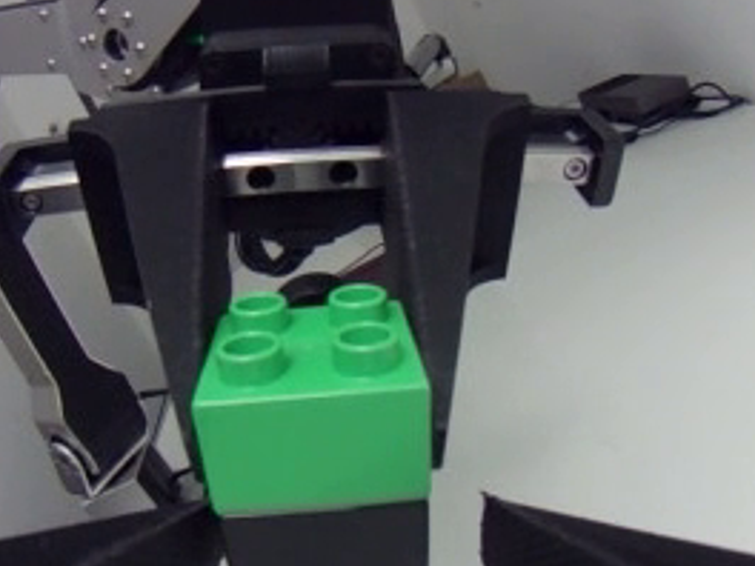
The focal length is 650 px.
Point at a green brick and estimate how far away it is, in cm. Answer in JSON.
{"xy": [313, 393], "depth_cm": 8.3}
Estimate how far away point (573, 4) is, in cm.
119.8
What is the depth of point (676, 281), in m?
0.536
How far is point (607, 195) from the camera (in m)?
0.161
